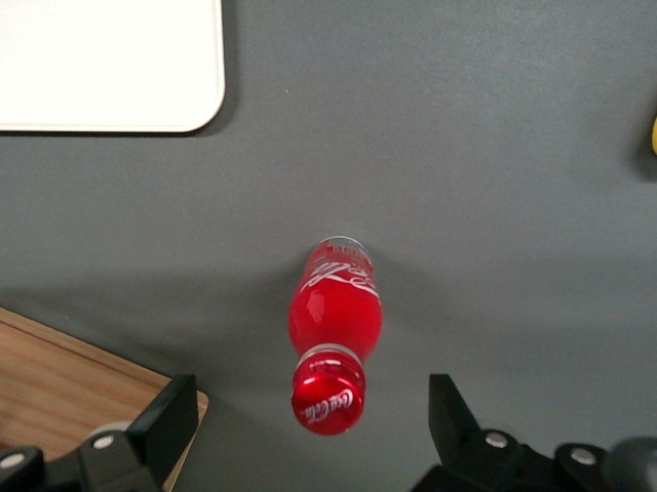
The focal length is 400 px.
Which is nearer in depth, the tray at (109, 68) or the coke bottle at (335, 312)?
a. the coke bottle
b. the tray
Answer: a
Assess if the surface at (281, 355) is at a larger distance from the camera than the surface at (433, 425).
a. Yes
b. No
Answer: a
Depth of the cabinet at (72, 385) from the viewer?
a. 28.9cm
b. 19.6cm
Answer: a
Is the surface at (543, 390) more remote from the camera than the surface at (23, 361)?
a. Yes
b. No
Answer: a
